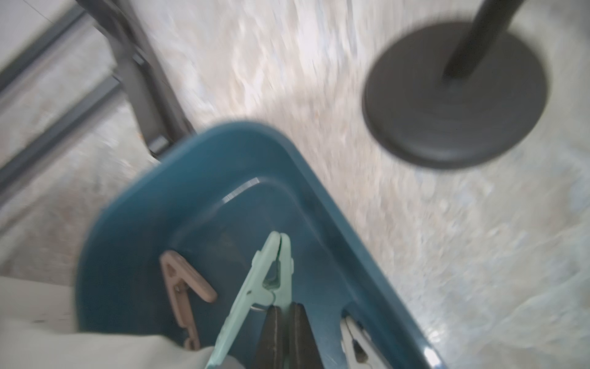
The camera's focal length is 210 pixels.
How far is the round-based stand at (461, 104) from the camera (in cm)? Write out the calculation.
Real size ≈ 10.6 cm
Edges: (428, 25), (486, 161)
Apparent size = √((486 - 428)² + (161 - 25)²) = 148 px
Depth = focal length · real size / apparent size = 210 · 10.6 / 148 = 15.0 cm
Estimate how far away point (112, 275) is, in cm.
14.7
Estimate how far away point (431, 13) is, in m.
0.180
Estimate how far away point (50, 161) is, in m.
0.260
